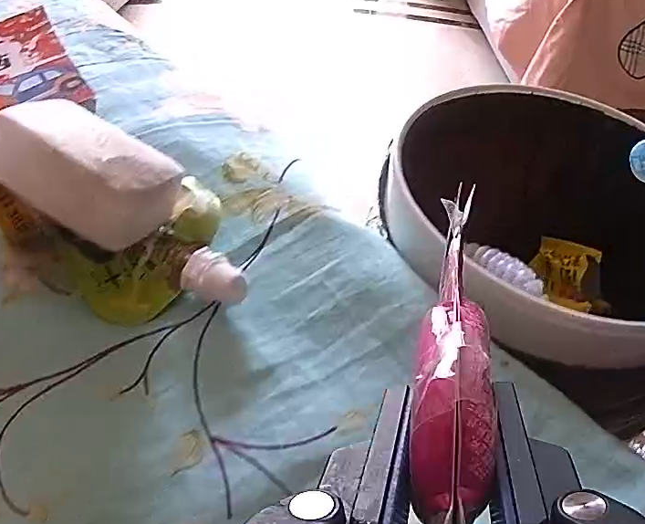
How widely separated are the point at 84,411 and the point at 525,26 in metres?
1.193

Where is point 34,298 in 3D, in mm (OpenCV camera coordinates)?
(-133, 16, 233)

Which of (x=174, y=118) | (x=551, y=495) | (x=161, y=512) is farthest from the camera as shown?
(x=174, y=118)

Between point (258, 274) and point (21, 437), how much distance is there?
0.403 feet

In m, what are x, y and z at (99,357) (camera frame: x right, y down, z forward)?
(-0.092, 0.038, 0.215)

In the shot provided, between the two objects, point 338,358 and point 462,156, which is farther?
point 462,156

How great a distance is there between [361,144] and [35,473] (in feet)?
3.531

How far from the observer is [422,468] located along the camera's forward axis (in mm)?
87

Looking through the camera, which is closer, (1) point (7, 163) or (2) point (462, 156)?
(1) point (7, 163)

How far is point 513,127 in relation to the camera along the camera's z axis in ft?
1.128

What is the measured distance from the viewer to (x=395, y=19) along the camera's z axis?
1.714 metres

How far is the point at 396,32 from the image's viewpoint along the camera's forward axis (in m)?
1.629

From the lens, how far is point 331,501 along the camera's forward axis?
0.081 metres

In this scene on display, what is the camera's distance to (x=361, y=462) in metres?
0.092

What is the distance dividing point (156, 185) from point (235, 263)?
0.053 m

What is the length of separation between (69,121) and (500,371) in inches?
8.00

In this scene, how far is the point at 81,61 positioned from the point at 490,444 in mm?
408

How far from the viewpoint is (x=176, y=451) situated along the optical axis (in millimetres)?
190

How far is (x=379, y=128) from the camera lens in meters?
1.238

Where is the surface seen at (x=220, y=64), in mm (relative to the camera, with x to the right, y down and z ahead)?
(-287, -515, 1420)

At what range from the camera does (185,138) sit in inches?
11.98

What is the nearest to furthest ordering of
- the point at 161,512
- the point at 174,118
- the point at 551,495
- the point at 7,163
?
1. the point at 551,495
2. the point at 161,512
3. the point at 7,163
4. the point at 174,118

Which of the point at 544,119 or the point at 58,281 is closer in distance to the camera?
the point at 58,281
